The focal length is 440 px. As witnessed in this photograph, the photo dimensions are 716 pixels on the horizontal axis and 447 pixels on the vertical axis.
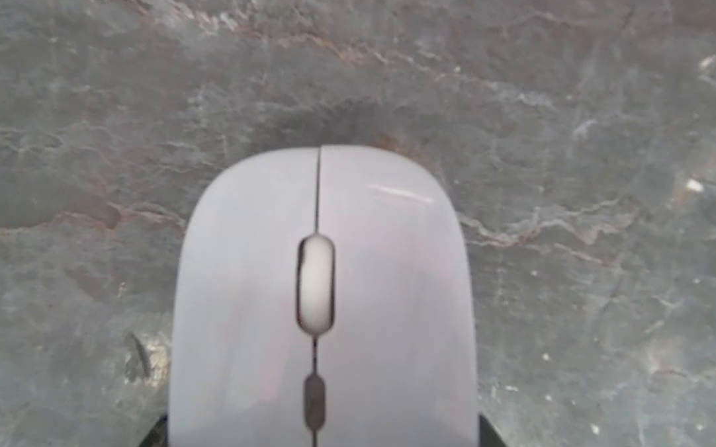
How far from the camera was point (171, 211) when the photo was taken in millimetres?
102

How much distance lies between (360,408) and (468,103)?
0.224ft

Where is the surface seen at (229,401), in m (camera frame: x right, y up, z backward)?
(-0.023, -0.029, -0.079)

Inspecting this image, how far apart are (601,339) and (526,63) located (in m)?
0.07

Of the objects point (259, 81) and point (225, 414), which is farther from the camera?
point (259, 81)

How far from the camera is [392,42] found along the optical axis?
10.4 centimetres

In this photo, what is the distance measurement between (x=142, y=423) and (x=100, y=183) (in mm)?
56

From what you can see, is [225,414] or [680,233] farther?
[680,233]

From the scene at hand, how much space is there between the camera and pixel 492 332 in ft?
0.38

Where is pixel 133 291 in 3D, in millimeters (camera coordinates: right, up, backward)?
(-54, -15, -103)

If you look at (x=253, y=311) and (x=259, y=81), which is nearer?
(x=253, y=311)

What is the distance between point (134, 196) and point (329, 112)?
50 millimetres

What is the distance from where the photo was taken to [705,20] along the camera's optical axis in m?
0.11

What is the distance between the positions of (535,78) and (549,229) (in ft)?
0.11

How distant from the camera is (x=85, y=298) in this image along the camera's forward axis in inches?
4.03

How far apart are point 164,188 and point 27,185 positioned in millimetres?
32

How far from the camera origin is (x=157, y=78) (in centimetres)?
9.8

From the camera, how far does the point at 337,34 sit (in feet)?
0.33

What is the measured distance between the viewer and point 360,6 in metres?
0.10

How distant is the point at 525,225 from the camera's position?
0.11 m

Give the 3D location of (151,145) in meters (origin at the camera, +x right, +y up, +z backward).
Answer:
(-0.049, 0.017, -0.100)
